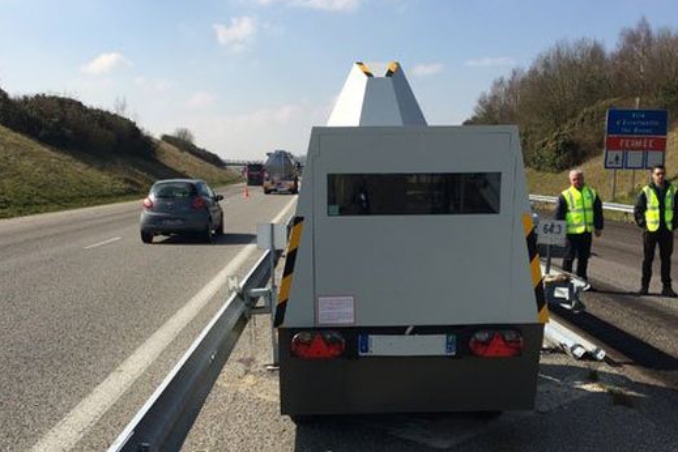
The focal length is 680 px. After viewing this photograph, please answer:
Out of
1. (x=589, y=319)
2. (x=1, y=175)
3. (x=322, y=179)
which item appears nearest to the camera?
(x=322, y=179)

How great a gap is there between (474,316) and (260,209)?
2685cm

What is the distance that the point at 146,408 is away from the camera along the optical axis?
116 inches

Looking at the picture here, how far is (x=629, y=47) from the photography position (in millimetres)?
64268

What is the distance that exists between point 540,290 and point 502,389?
0.68 metres

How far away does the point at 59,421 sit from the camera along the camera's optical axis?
479cm

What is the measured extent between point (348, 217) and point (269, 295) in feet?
4.69

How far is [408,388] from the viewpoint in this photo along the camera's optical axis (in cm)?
425

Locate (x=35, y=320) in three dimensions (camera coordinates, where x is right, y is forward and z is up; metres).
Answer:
(-3.56, 7.98, -1.11)

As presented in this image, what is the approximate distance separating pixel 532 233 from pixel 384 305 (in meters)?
1.00

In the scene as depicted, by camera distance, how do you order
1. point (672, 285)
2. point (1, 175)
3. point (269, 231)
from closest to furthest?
point (269, 231), point (672, 285), point (1, 175)

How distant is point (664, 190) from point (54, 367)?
870 cm

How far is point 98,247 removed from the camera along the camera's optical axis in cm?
1559

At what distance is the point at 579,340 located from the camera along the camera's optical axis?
6.29m

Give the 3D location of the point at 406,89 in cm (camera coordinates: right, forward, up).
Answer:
(70, 703, 141)

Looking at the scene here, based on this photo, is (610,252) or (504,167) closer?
(504,167)

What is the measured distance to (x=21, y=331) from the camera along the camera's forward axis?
7.47 m

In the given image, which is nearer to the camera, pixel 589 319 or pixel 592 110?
pixel 589 319

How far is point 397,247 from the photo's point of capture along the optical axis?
4.14m

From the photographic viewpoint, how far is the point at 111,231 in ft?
65.1

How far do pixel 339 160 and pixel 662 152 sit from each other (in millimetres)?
24155

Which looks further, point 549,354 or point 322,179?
point 549,354

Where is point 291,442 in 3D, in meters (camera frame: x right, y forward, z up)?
(-0.31, 4.40, -1.41)
